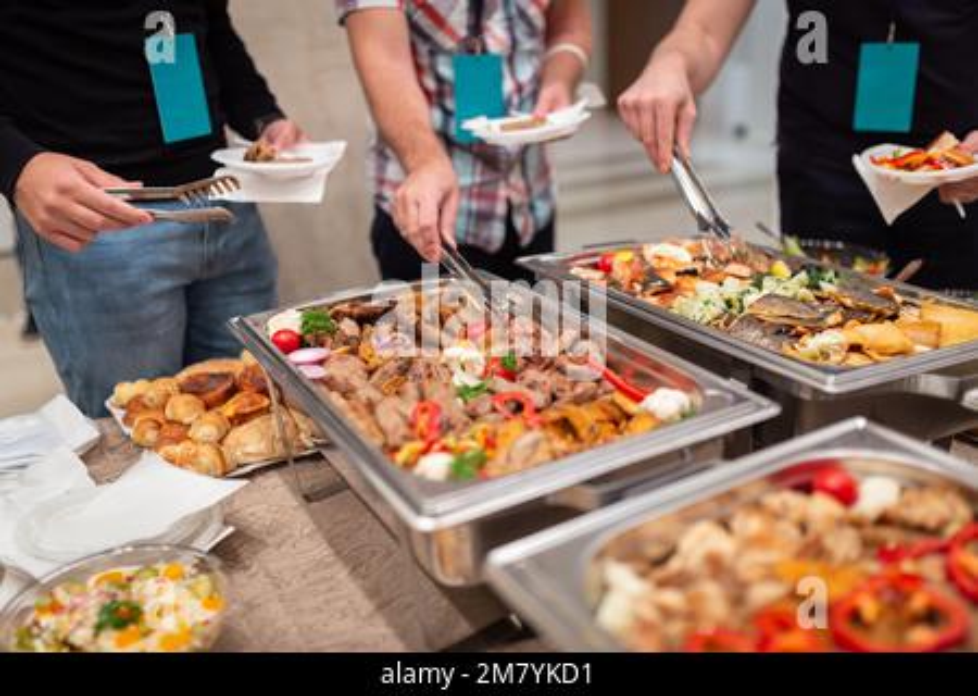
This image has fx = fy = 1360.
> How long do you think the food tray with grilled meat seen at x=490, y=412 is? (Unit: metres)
0.49
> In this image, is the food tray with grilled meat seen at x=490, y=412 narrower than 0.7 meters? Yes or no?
Yes.
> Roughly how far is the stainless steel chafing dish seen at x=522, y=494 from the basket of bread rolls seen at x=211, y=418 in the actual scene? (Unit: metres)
0.50
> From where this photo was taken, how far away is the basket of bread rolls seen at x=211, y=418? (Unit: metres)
1.47
